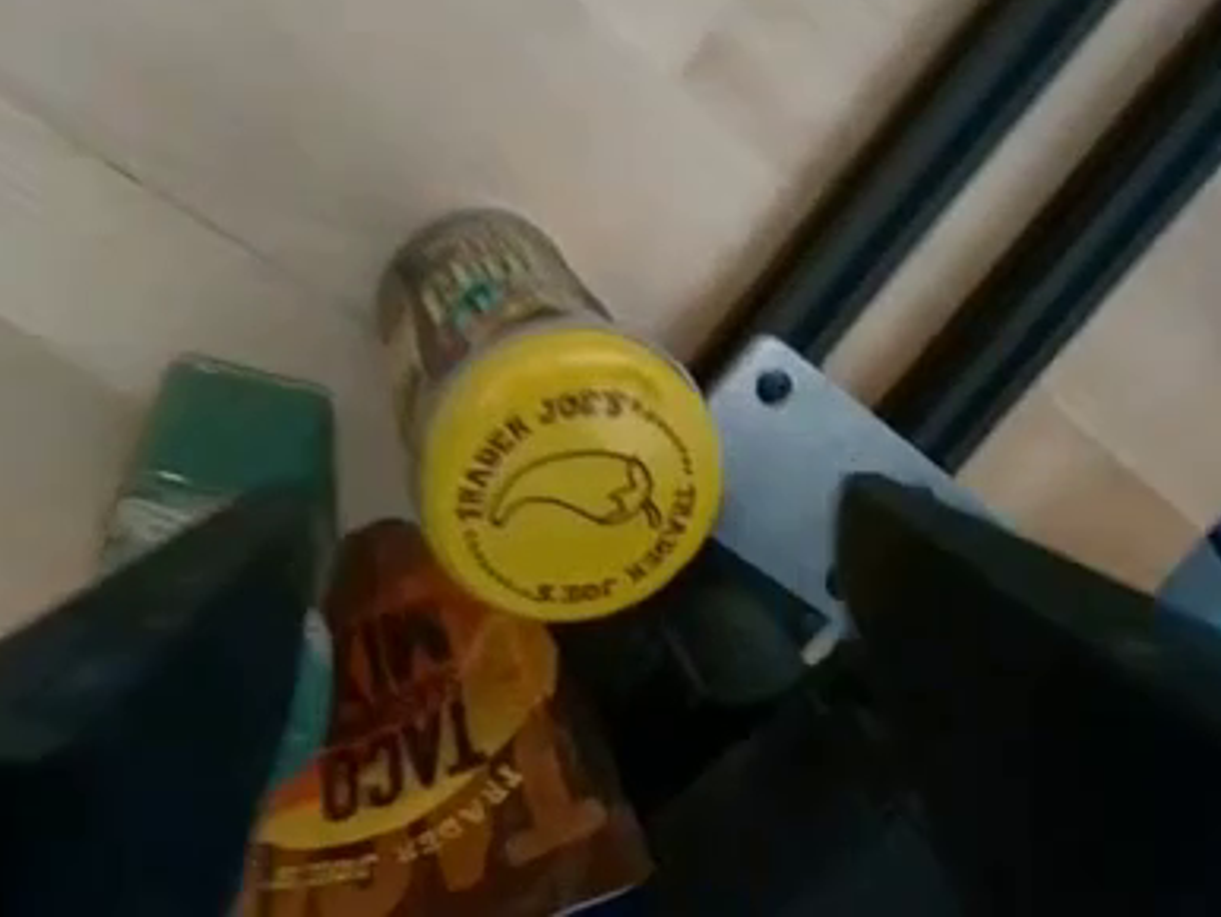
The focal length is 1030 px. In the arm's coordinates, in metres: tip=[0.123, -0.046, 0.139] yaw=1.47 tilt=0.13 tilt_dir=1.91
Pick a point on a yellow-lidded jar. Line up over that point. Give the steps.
Yellow-lidded jar: at (555, 425)
Spot straight below the gripper: (528, 372)
Error right in the picture ≈ 0.004 m
Error up in the picture ≈ -0.008 m
Picture right, in the arm's axes = (cos(yaw), sin(yaw)) = (cos(1.47), sin(1.47)) = (0.101, 0.995)
Picture up, in the arm's axes = (-sin(yaw), cos(yaw)) = (-0.995, 0.101)
Move = error right * picture right + error up * picture up = 0.004 * (0.101, 0.995) + (-0.008) * (-0.995, 0.101) = (0.008, 0.003) m
New position = tip + move = (0.123, -0.046) + (0.008, 0.003) = (0.131, -0.043) m
Distance to move = sqrt(0.008^2 + 0.003^2) = 0.009 m
Lined up before the move (within 0.02 m)? 0.009 < 0.02, so yes
